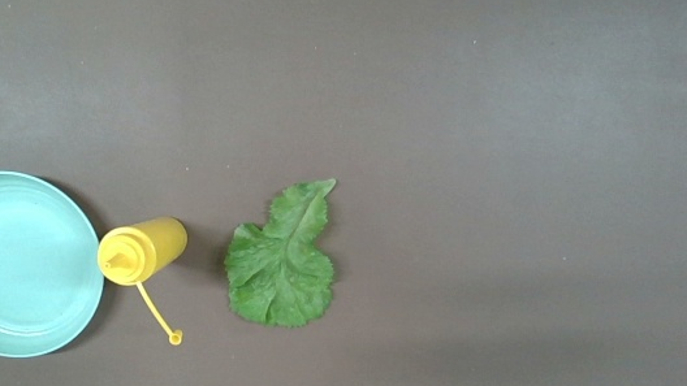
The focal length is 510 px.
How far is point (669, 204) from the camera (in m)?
0.519
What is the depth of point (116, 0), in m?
0.500
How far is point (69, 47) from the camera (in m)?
0.509
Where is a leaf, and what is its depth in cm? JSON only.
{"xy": [281, 261], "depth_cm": 53.2}
